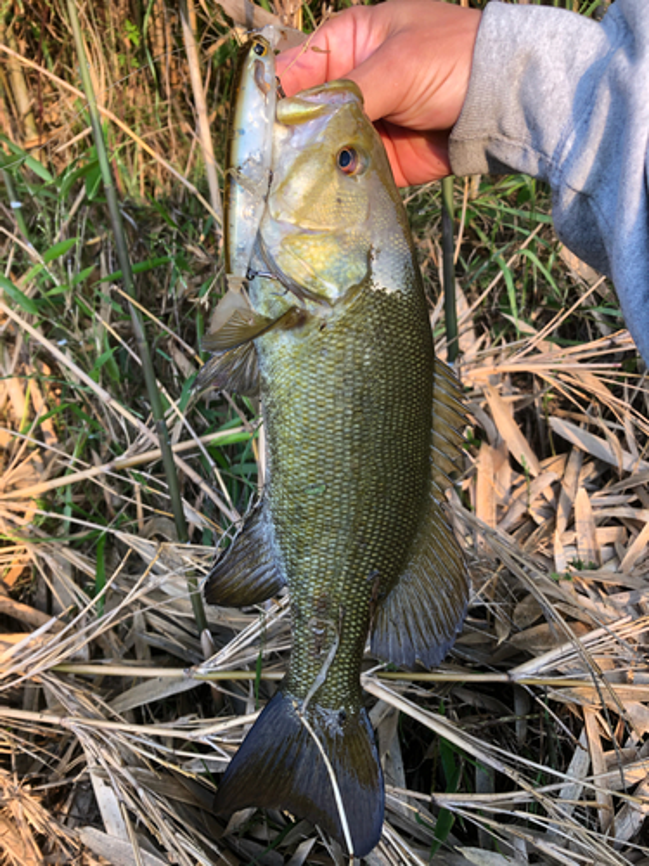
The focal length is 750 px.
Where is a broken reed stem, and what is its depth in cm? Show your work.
Pixel: (276, 678)
Opposite edges: (0, 667), (644, 688)
Size in the image = sqrt((644 - 0)**2 + (688 - 667)**2) = 644 px
Physical size ~ 46.4 cm
Distance = focal length * physical size / size in the image = 750 * 46.4 / 644 = 54.0 cm
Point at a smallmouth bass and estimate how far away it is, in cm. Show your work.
Pixel: (336, 461)
Opposite edges: (341, 82), (341, 840)
Size in the image = 840 - 82 = 758 px
Physical size ~ 41.5 cm
Distance = focal length * physical size / size in the image = 750 * 41.5 / 758 = 41.1 cm
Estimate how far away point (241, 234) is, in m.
0.39
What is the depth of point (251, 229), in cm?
39.3
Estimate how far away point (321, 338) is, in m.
0.40
